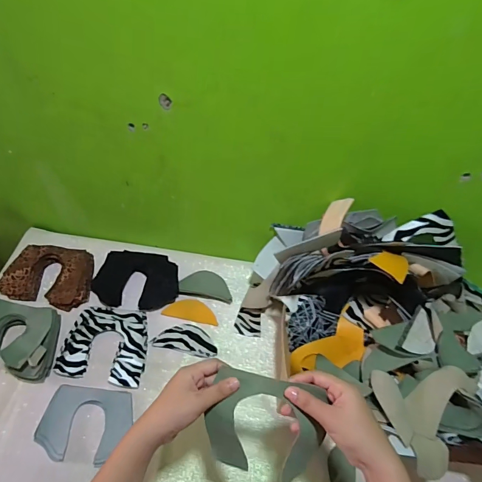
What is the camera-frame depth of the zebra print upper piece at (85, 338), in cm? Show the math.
Edge pixels: (60, 347), (145, 364)
Actual size across the view ≈ 16.0 cm
Size in pixels = √((145 - 60)² + (364 - 347)²) = 87 px
Focal length ≈ 370 px
Distance = focal length × actual size / size in pixels = 370 × 16.0 / 87 = 68.0 cm
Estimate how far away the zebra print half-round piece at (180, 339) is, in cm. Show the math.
Edge pixels: (152, 338), (217, 354)
Actual size across the view ≈ 12.5 cm
Size in pixels = √((217 - 152)² + (354 - 338)²) = 67 px
Distance = focal length × actual size / size in pixels = 370 × 12.5 / 67 = 69.0 cm
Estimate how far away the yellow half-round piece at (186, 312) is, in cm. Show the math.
Edge pixels: (161, 311), (217, 325)
Actual size across the view ≈ 11.5 cm
Size in pixels = √((217 - 161)² + (325 - 311)²) = 58 px
Distance = focal length × actual size / size in pixels = 370 × 11.5 / 58 = 73.4 cm
